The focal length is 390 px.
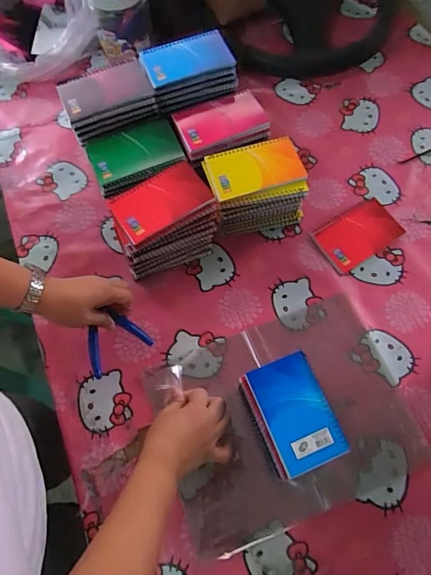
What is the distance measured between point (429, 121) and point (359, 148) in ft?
0.463

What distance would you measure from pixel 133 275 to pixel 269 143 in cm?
28.7

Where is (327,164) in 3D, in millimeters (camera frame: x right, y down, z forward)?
(198, -217, 688)

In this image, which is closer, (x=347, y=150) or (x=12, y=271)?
(x=12, y=271)

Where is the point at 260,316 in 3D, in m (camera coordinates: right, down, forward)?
(0.067, 0.044, 0.590)

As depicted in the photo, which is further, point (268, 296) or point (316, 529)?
point (268, 296)

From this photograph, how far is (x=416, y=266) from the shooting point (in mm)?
613

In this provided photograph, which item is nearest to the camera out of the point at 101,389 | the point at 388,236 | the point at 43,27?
the point at 101,389

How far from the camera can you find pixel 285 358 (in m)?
0.505

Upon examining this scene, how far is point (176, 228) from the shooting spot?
0.547 m

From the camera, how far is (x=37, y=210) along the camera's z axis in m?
0.669

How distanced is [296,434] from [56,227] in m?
0.497

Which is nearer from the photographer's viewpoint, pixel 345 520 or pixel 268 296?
pixel 345 520

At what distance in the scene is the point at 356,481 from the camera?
19.86 inches

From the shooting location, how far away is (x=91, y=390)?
0.560m

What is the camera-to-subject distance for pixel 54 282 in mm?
485

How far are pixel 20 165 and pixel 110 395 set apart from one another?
0.459 meters

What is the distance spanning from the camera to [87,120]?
0.583m

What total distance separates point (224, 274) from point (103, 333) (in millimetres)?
205

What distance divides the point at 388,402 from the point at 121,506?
1.205 feet

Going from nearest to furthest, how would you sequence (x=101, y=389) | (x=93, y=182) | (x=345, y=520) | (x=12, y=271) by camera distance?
(x=12, y=271), (x=345, y=520), (x=101, y=389), (x=93, y=182)

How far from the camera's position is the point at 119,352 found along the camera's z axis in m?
0.576

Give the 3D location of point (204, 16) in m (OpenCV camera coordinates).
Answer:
(-0.021, -0.524, 0.755)
